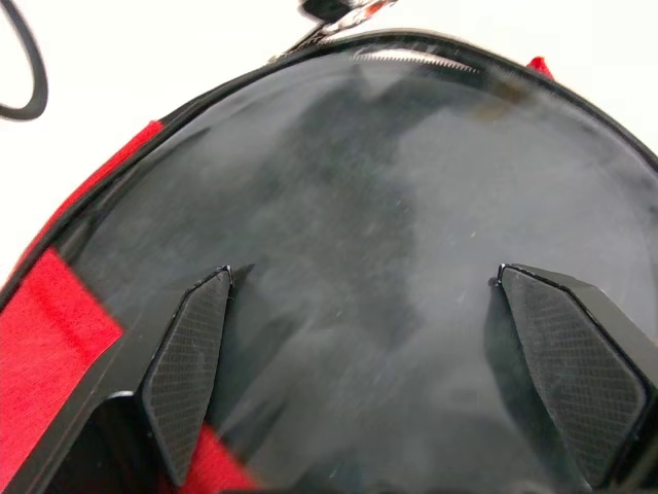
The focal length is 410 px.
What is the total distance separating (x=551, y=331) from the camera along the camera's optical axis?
8.2 cm

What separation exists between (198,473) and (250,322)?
3.5 cm

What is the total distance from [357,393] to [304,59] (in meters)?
0.11

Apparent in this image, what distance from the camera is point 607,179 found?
0.412 feet

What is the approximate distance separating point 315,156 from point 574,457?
3.88 inches

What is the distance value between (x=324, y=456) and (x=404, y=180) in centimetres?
7.9

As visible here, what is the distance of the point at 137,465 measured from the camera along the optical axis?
0.204 feet

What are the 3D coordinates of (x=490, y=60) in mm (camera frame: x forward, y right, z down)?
(144, 60, -67)

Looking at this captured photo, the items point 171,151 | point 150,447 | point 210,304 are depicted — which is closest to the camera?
point 150,447

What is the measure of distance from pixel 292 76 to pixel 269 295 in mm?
79

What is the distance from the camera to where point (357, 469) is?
0.09 meters

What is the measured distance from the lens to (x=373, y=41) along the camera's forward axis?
0.465 ft

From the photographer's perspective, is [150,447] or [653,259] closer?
[150,447]

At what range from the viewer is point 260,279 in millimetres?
108

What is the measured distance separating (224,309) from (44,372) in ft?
0.13

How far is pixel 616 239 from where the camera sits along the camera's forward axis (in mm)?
116

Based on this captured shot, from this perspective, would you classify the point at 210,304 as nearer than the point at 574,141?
Yes

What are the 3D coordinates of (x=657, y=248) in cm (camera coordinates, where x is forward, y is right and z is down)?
(11.1, 9.2, 0.1)

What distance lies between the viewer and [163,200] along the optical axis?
0.12m

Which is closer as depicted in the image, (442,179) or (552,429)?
(552,429)

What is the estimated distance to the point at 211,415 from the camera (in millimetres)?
88

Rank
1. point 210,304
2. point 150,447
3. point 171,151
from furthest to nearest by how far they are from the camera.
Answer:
point 171,151
point 210,304
point 150,447

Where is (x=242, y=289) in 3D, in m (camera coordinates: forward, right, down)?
(0.107, -0.021, 0.011)
